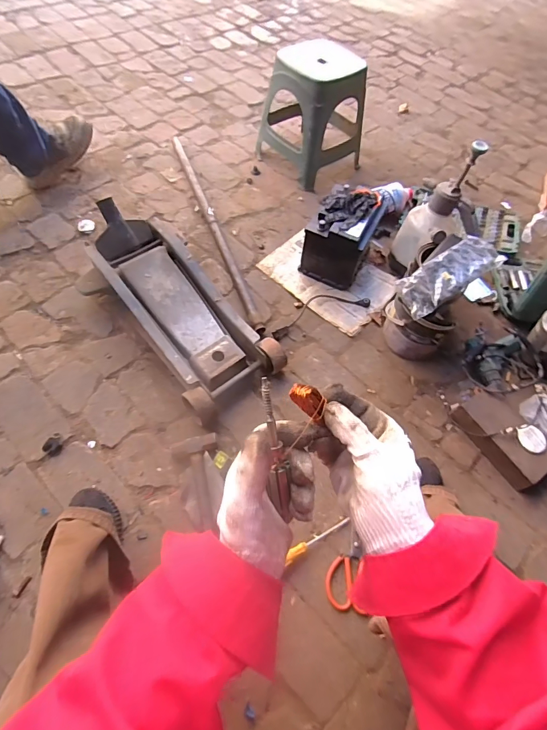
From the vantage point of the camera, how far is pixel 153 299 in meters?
0.94

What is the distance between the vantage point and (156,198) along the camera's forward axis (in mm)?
1286

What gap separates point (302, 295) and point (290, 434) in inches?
32.66

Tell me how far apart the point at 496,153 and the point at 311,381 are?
1272 millimetres

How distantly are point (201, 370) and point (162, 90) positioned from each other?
4.348ft

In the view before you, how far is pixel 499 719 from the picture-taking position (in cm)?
28.1

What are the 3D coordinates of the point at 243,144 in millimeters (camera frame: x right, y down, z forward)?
(-111, -821, 1446)

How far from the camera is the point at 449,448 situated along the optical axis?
0.95m

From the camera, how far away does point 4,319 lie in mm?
1017

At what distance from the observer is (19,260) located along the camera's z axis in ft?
3.67

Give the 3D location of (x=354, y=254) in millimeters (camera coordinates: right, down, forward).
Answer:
(217, -295, 1039)

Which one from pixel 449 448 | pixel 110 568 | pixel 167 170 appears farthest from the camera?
pixel 167 170

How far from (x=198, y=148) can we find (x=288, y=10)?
3.887ft

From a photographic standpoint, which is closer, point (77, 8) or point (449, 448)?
point (449, 448)

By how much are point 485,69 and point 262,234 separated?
1.42 m

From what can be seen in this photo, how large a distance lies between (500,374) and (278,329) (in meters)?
0.59

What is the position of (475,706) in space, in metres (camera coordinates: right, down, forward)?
(0.149, 0.252, 0.287)

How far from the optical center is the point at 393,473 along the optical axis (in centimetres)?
32.6

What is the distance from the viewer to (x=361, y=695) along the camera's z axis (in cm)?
69.3

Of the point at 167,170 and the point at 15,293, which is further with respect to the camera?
the point at 167,170

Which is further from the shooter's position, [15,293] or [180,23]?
[180,23]

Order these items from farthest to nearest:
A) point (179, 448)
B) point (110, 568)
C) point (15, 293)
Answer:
point (15, 293), point (179, 448), point (110, 568)

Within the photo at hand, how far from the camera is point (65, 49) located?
1.67 m
